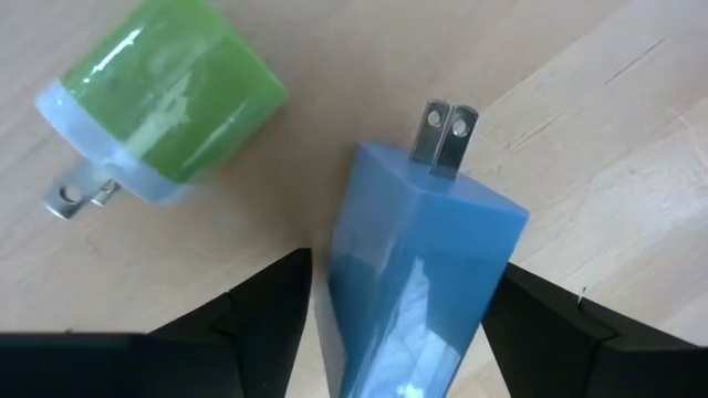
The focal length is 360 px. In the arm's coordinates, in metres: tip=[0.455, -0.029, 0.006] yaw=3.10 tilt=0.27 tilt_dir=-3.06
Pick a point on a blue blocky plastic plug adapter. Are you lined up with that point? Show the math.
Blue blocky plastic plug adapter: at (415, 265)
Spot straight below the gripper: (390, 265)
Offset right in the image: about -0.009 m, ignoring height (the point only appears right of the landing spot because of the viewpoint)
Offset up in the image: about 0.019 m
Image right, in the arm's axes = (cos(yaw), sin(yaw)) = (cos(3.10), sin(3.10)) = (-0.999, 0.042)
Image up, in the arm's axes = (-sin(yaw), cos(yaw)) = (-0.042, -0.999)
Move = offset right * image right + offset up * image up = -0.009 * (-0.999, 0.042) + 0.019 * (-0.042, -0.999) = (0.008, -0.019) m
Goal = tip + move = (0.455, -0.029) + (0.008, -0.019) = (0.463, -0.048) m
Distance to move = sqrt(0.008^2 + (-0.019)^2) = 0.021 m
Lined up (within 0.02 m)? 0.021 >= 0.02, so no
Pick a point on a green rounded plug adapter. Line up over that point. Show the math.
Green rounded plug adapter: at (160, 94)
Spot straight below the gripper: (390, 265)
Offset right in the image: about -0.051 m
Offset up in the image: about 0.051 m
Image right, in the arm's axes = (cos(yaw), sin(yaw)) = (cos(3.10), sin(3.10)) = (-0.999, 0.042)
Image up, in the arm's axes = (-sin(yaw), cos(yaw)) = (-0.042, -0.999)
Move = offset right * image right + offset up * image up = -0.051 * (-0.999, 0.042) + 0.051 * (-0.042, -0.999) = (0.049, -0.053) m
Goal = tip + move = (0.455, -0.029) + (0.049, -0.053) = (0.504, -0.082) m
Distance to move = sqrt(0.049^2 + (-0.053)^2) = 0.072 m
Already lined up (within 0.02 m)? 0.072 >= 0.02, so no
